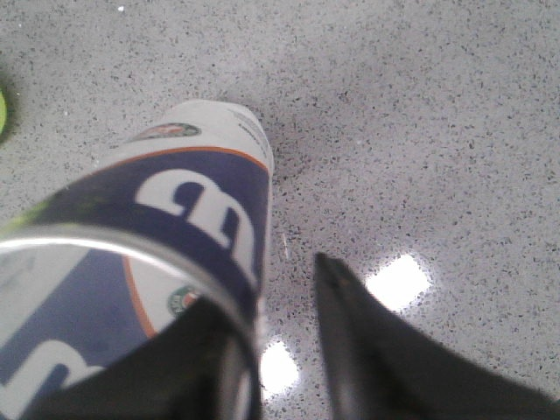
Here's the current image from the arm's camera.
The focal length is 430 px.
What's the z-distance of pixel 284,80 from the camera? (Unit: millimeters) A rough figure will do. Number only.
300
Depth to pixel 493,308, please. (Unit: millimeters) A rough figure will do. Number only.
272
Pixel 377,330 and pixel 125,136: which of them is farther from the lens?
pixel 125,136
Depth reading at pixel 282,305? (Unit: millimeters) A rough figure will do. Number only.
280
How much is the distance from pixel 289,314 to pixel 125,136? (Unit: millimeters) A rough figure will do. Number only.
165
